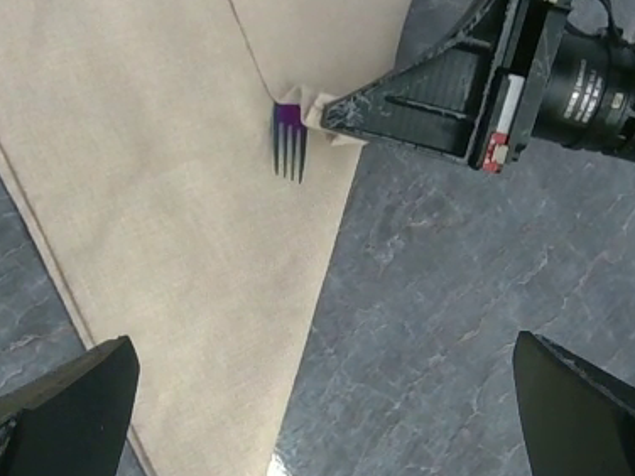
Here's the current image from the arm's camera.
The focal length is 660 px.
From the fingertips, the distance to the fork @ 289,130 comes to 0.269 m.
